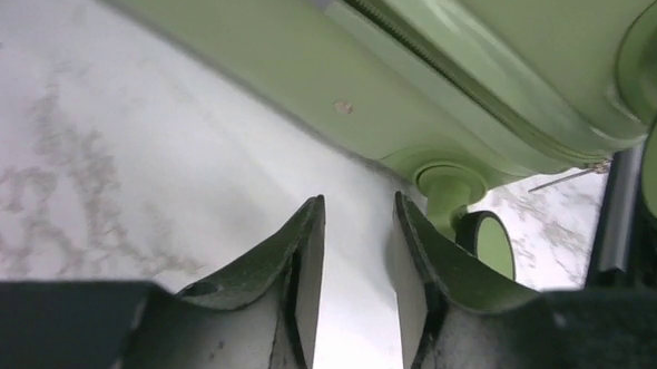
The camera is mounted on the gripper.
From the camera's view, to sweep the wheel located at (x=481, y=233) away from the gripper, do you sweep to the left?
no
If I add a logo on one half, which half keeps it off the luggage, left or right?
left
Pulling the wheel to centre it in the picture: is the leading edge its left or right side?
left
If only the right half of the picture were kept, would the luggage be cropped out?
no
